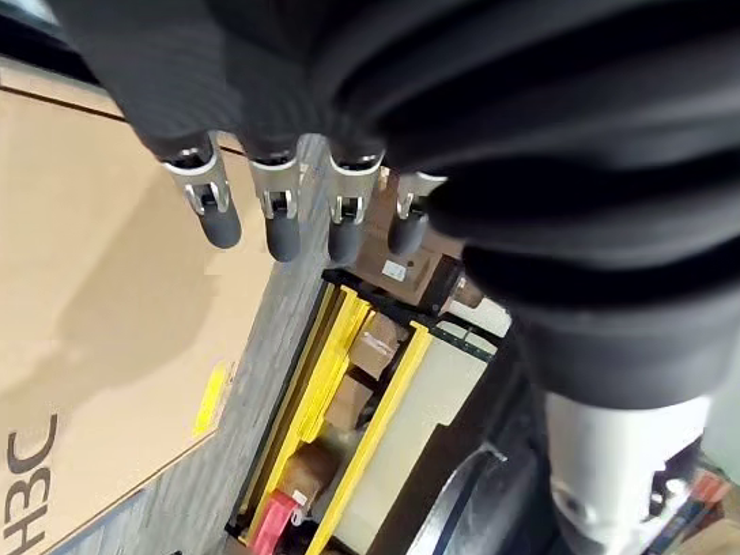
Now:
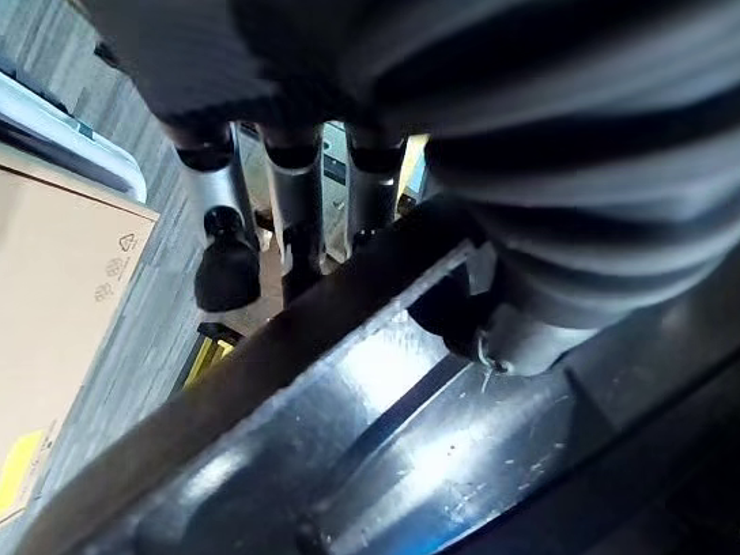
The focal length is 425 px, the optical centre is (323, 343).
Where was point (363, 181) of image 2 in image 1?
moved
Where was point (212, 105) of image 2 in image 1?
on the gripper
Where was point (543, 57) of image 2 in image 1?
on the gripper
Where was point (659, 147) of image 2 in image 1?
on the gripper
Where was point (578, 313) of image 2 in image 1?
on the gripper
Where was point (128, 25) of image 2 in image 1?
on the gripper
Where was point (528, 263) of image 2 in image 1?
on the gripper
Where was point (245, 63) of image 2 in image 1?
on the gripper
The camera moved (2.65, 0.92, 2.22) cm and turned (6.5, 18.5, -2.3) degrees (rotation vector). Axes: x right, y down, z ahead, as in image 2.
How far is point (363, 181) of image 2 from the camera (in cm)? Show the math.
In image 1: it moved, so can't triangulate
Depth by eye: about 14.2 cm
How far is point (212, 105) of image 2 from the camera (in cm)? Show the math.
In image 1: it moves with the camera, so can't triangulate
Depth by eye: about 8.2 cm
